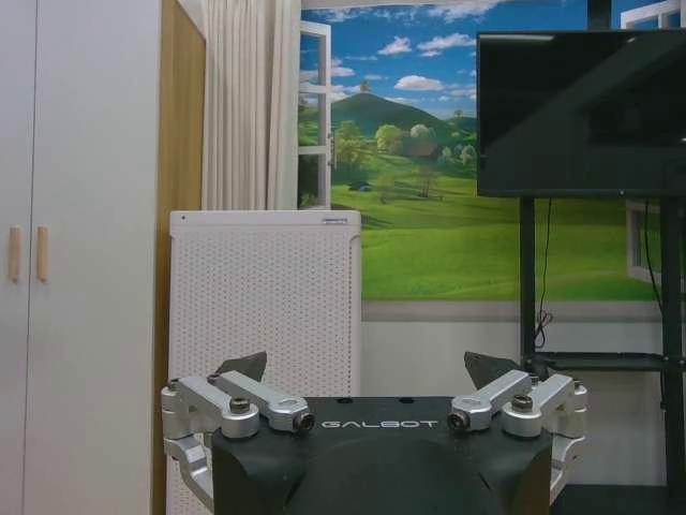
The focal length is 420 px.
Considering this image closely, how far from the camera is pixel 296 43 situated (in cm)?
168.3

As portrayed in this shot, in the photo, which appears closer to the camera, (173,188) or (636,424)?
(173,188)

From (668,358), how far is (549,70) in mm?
1109

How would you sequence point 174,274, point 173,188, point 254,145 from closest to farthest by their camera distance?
1. point 174,274
2. point 173,188
3. point 254,145

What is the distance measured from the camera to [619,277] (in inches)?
64.94

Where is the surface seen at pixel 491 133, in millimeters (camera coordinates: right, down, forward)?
(496, -442, 1431)

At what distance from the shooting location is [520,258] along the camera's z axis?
156.7 centimetres

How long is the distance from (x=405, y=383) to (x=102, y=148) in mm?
1373

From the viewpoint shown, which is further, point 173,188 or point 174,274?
point 173,188

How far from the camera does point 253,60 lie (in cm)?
163.5

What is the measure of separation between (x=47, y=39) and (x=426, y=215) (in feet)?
4.666

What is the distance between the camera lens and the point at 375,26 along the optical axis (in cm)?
174.9

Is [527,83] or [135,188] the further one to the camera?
[527,83]

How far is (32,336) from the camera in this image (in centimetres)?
129.8

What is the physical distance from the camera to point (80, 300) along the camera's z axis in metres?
1.289

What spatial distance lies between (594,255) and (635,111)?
1.784ft

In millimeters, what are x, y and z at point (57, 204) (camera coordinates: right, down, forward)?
(-899, -184, 1299)

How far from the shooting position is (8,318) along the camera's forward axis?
1.304m

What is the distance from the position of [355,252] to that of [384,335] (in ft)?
2.126

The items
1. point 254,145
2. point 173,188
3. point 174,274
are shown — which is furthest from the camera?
point 254,145

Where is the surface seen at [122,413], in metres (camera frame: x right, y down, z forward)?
(-0.680, 0.458, 1.273)

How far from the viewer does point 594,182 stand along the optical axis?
142.6 cm

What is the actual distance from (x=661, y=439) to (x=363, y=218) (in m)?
1.446
